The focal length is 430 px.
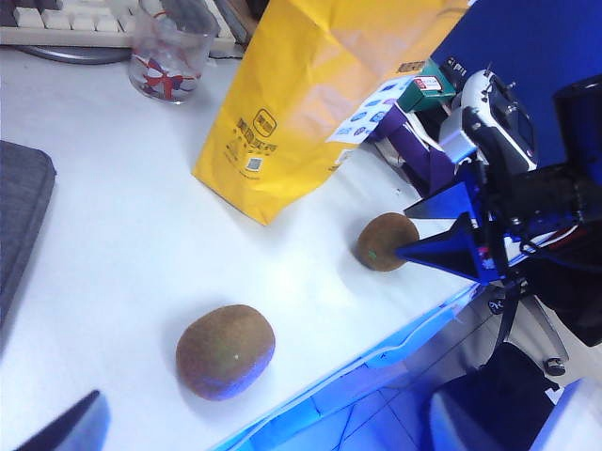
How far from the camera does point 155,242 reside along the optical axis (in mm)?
366

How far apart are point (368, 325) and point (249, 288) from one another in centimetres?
12.2

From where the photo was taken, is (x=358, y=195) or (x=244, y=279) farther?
(x=358, y=195)

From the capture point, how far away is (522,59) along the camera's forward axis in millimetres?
767

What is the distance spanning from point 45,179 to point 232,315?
0.595 ft

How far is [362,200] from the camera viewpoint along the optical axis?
1.733 ft

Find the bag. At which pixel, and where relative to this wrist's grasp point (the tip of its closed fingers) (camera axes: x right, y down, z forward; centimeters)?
(311, 85), offset (1.1, -14.1, 21.7)

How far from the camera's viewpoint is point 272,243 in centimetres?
42.2

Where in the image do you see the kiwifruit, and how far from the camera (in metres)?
(388, 242), 0.435 metres

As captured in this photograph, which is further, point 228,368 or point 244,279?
point 244,279

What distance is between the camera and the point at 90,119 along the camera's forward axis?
41.5 centimetres

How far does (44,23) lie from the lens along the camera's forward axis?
1.362ft

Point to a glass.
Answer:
[170,55]

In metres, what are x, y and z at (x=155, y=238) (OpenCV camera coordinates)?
(-0.132, 0.010, 0.368)

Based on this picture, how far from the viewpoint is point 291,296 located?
394 mm

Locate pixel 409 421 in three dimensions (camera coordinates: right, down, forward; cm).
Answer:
(27.3, 53.0, 116.7)

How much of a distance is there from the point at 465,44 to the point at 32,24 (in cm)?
72.0

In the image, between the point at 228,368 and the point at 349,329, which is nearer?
the point at 228,368

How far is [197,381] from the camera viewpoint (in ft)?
0.92

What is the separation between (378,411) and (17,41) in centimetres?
109.8
